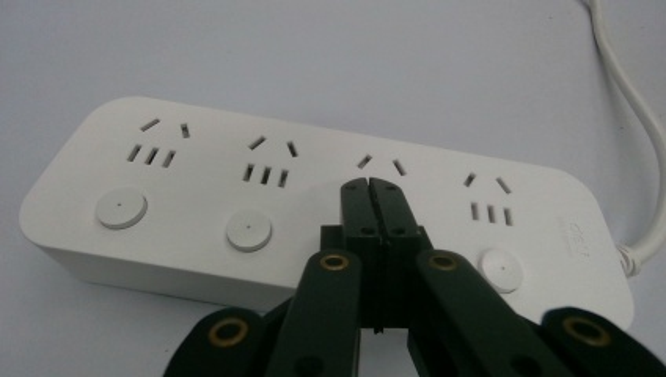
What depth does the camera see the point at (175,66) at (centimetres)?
19.8
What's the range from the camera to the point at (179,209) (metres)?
0.113
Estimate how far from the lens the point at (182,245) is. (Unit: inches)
4.2
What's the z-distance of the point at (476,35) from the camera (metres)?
0.248
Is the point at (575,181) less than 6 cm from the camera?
No
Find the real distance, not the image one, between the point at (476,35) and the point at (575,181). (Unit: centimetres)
15.5
